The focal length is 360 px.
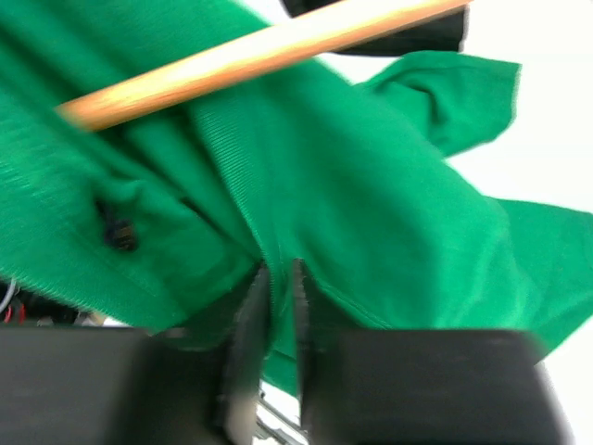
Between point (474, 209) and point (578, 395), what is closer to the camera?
point (474, 209)

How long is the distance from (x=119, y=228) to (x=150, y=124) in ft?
0.116

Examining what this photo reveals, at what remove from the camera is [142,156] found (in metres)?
0.121

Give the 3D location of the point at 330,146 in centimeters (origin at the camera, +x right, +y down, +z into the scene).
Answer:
(1.2, -3.0, 13.2)

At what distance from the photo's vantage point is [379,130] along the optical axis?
13.1 centimetres

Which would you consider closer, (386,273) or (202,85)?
(202,85)

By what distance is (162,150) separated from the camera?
0.393 feet

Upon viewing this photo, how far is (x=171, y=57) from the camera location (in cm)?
10.9

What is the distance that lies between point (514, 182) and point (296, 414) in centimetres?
23.9

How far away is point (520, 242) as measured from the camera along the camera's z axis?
0.238 m

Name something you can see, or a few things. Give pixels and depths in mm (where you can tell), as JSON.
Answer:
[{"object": "hanger bar", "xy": [260, 51]}, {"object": "t-shirt", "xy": [371, 205], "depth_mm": 140}]

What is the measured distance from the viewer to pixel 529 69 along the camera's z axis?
11.47 inches

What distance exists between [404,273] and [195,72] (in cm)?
10.7

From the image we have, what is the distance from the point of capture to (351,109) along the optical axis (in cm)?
12.7

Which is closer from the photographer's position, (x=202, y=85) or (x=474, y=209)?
(x=202, y=85)

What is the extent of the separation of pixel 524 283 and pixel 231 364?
215 mm

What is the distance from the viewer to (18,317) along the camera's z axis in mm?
342

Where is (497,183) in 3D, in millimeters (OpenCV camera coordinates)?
(153, -34, 275)
